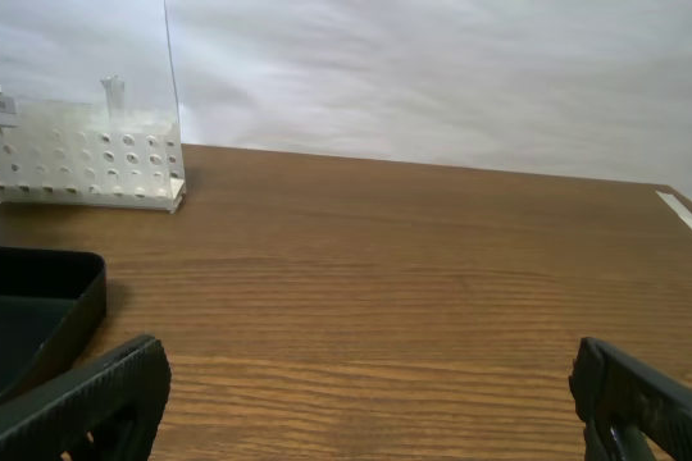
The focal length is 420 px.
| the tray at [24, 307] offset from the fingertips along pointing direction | 0.145m |
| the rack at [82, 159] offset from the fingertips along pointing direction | 0.300m |
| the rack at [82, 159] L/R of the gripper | left |
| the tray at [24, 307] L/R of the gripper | left |
